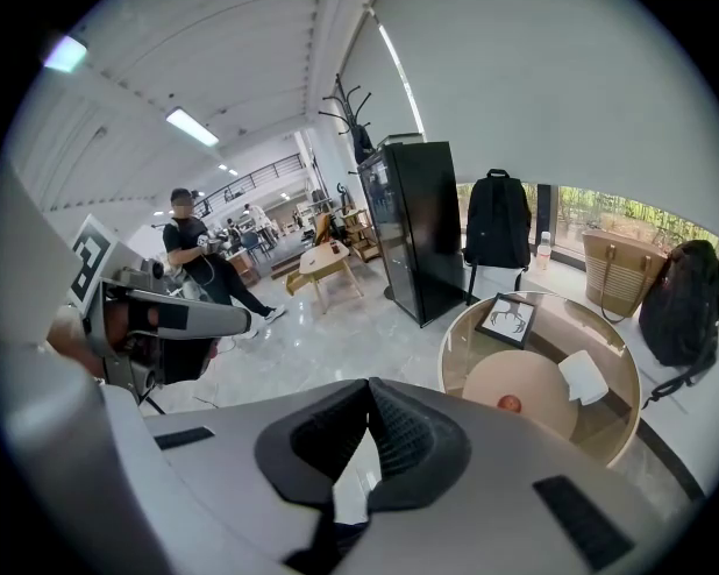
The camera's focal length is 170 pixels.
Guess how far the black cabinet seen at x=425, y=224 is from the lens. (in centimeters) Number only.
87.2
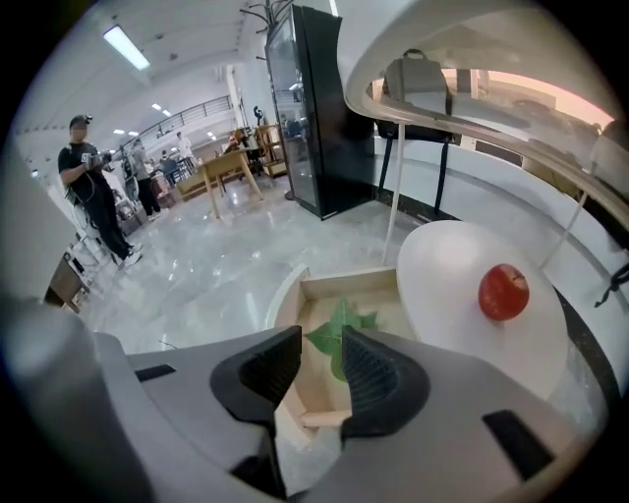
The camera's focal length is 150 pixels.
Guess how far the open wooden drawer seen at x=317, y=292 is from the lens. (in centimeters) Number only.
31.7
